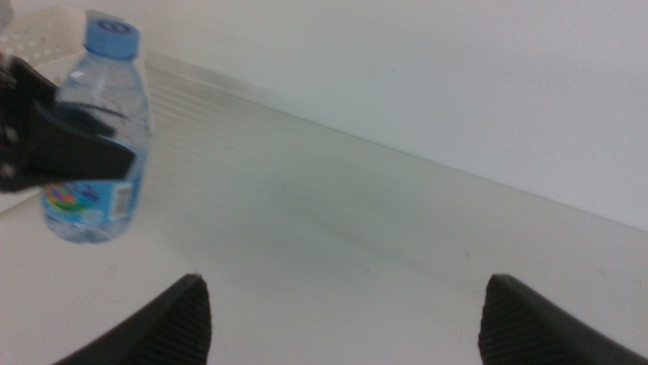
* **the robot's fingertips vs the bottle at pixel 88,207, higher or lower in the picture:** lower
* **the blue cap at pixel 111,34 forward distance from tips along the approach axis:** 7.1 inches
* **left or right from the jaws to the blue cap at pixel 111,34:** left
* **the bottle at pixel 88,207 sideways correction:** left by 6.1 inches
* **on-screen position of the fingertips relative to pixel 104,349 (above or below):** above
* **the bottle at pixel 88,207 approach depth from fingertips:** 6.5 inches
